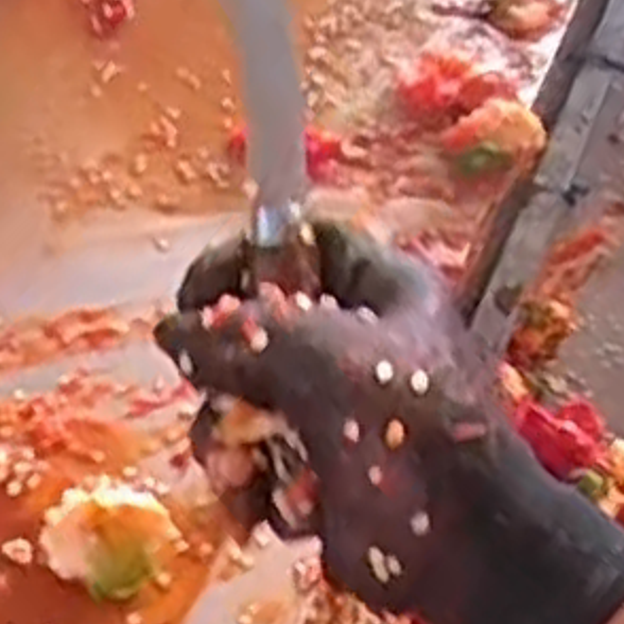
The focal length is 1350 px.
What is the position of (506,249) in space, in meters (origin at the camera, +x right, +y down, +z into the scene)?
(0.155, -0.050, 1.071)

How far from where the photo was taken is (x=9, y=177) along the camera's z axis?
2.060 ft

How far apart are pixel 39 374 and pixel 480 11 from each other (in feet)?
1.02

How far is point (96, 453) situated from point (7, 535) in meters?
0.05

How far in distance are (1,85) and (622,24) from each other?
727mm

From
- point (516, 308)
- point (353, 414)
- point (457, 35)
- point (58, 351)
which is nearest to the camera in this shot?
point (353, 414)

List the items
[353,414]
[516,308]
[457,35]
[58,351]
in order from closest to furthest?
[353,414], [58,351], [457,35], [516,308]

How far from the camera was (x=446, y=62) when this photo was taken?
657mm

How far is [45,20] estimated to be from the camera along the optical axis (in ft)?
2.29

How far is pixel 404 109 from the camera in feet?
2.14

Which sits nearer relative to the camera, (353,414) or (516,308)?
(353,414)

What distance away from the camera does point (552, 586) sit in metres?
0.34

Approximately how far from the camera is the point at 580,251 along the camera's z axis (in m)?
1.12

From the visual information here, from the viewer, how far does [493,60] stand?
0.68m

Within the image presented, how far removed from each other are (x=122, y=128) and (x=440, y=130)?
15.4cm

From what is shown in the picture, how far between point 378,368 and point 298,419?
0.03 meters

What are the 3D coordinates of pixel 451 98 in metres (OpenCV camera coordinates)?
(0.067, -0.102, 0.645)

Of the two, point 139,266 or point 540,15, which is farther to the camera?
point 540,15

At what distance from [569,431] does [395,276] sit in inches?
26.41

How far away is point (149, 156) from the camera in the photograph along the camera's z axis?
2.110 ft

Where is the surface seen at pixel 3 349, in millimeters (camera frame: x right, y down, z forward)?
(-130, 16, 567)

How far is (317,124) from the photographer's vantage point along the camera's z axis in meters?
0.66

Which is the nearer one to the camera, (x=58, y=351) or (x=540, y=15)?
(x=58, y=351)
